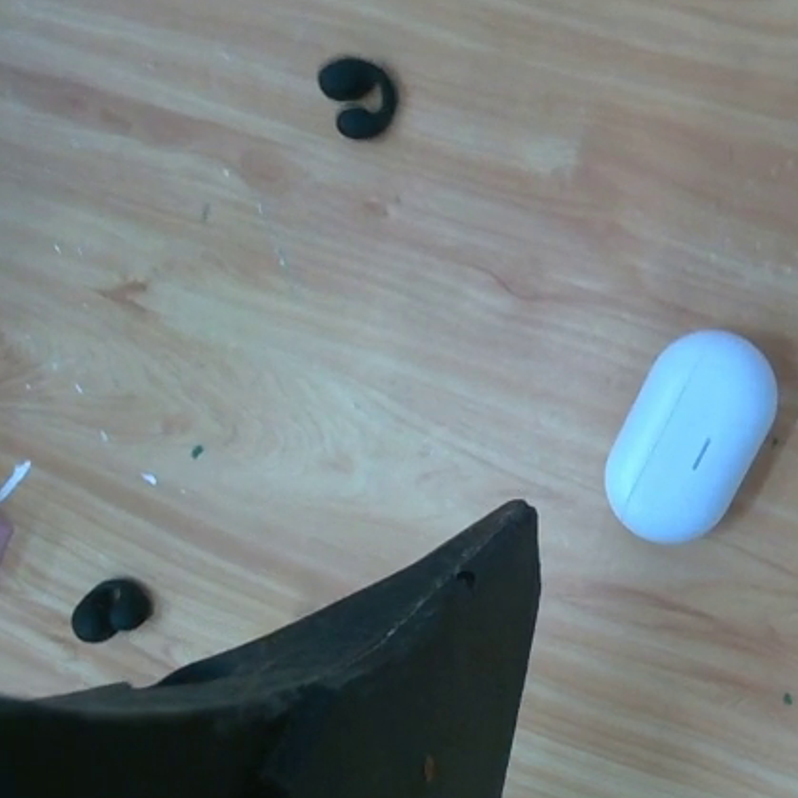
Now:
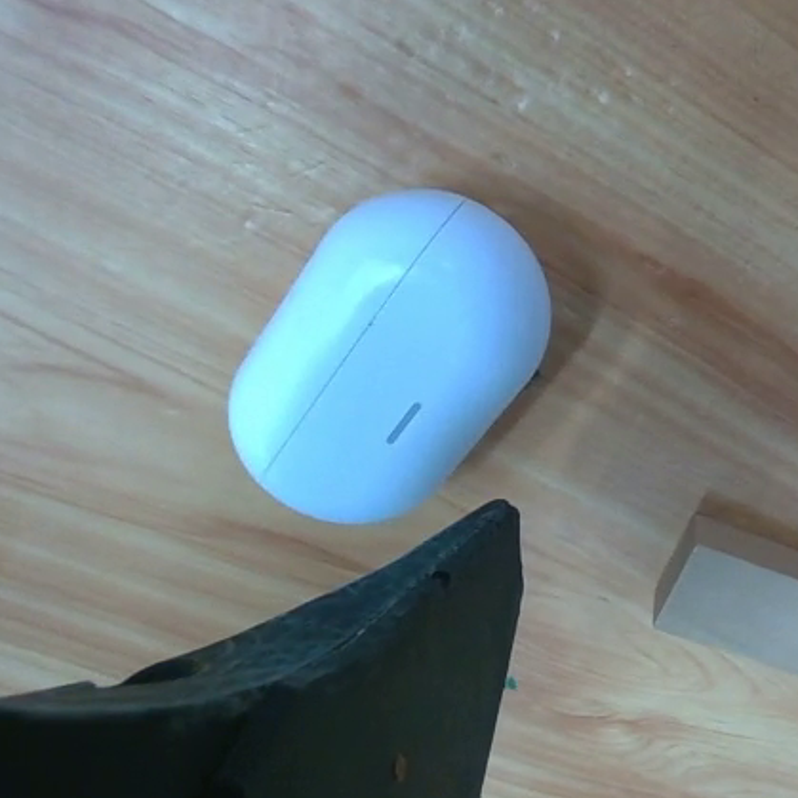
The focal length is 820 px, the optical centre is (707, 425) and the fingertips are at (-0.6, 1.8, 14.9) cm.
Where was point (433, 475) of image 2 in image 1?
[720, 495]
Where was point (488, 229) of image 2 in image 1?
[735, 340]
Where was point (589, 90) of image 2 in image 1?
[780, 268]
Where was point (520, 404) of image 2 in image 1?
[767, 459]
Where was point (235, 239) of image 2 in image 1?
[605, 393]
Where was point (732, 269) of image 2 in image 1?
out of view
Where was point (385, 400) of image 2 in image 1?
[690, 445]
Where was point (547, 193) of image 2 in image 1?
[765, 329]
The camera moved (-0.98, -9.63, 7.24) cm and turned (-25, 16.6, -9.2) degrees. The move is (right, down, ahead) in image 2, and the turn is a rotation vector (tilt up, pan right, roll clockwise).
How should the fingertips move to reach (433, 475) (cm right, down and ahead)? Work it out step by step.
Same point in image 1: (720, 495)
Lens distortion: small
With the camera's turn undone = (720, 495) rotated by (25, -16.6, 9.2) degrees = (485, 99)
Disparity in y = 99 - 475 = -376 px
Pixels from centre = 99 - 425 = -326 px
Depth = (focal length × move down - pixels from centre × move ahead) / disparity = (820 × (-9.63) - (-326) × 7.24) / (-376) = (-7896.6 - (-2360.24)) / (-376) = -5536.36 / (-376) = 14.7 cm
Right of the camera = (x - centre x) × depth / focal length = (433 - 707) × 14.7 / 820 = -4.9 cm
Down from the camera = (y - centre y) × depth / focal length = (475 - 425) × 14.7 / 820 = 0.9 cm
Offset = (right, down, depth) - fingertips = (-4.9, 0.9, 14.7) - (-0.6, 1.8, 14.9) = (-4.3, -0.9, -0.2) cm
Between the fingers? maybe
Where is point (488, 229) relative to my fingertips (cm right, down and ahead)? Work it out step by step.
Same point in image 1: (735, 340)
Lens distortion: small
With the camera's turn undone = (735, 340) rotated by (25, -16.6, 9.2) degrees = (524, -92)
Disparity in y = -92 - 229 = -321 px
Pixels from centre = -92 - 425 = -517 px
Depth = (focal length × move down - pixels from centre × move ahead) / disparity = (820 × (-9.63) - (-517) × 7.24) / (-321) = (-7896.6 - (-3743.08)) / (-321) = -4153.52 / (-321) = 12.9 cm
Right of the camera = (x - centre x) × depth / focal length = (488 - 707) × 12.9 / 820 = -3.4 cm
Down from the camera = (y - centre y) × depth / focal length = (229 - 425) × 12.9 / 820 = -3.1 cm
Offset = (right, down, depth) - fingertips = (-3.4, -3.1, 12.9) - (-0.6, 1.8, 14.9) = (-2.8, -4.9, -2.0) cm
Between the fingers? no
